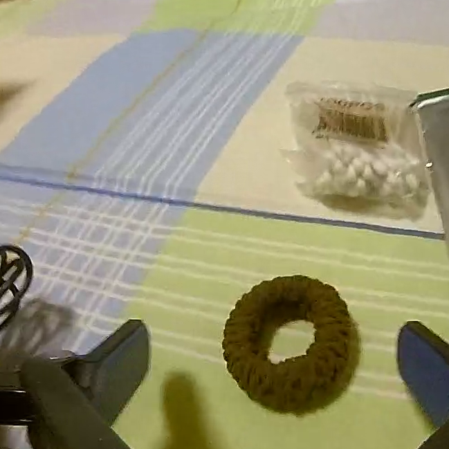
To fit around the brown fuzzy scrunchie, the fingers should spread 45 mm.
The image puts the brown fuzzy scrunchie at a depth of 160 mm.
